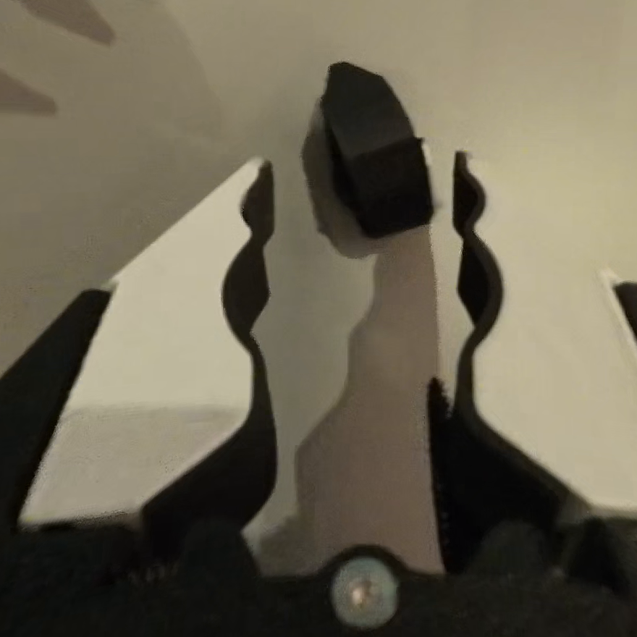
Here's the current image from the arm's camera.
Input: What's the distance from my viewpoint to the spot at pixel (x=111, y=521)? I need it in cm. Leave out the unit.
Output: 6.8
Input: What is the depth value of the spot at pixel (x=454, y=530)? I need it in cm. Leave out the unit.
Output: 17.1
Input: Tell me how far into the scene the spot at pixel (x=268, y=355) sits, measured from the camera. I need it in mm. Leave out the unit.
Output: 179
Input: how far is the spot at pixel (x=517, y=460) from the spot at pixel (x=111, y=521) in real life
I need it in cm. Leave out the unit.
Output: 4.5
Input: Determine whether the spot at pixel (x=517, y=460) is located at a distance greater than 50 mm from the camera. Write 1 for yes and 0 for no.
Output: 1
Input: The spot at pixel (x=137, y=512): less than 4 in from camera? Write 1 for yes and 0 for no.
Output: 1
